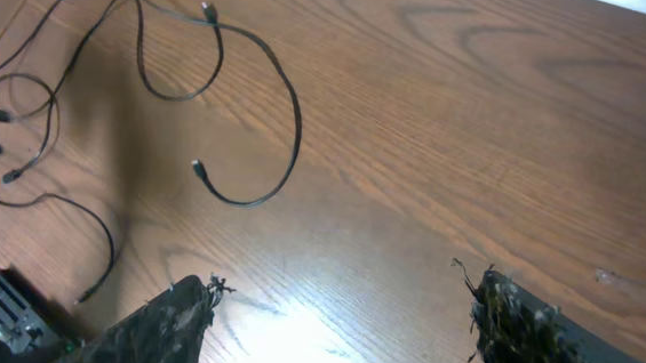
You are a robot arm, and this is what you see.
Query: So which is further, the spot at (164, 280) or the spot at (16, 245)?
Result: spot at (16, 245)
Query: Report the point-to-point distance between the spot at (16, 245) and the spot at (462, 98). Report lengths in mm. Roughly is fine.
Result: 731
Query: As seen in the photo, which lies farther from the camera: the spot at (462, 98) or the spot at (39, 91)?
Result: spot at (39, 91)
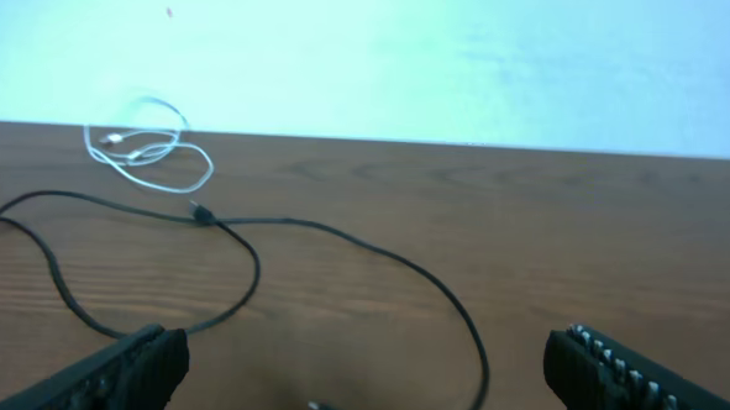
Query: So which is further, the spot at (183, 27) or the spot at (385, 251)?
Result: spot at (183, 27)
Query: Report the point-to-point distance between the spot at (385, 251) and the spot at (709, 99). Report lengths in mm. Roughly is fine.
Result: 620
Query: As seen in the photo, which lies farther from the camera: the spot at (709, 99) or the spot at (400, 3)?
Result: spot at (709, 99)
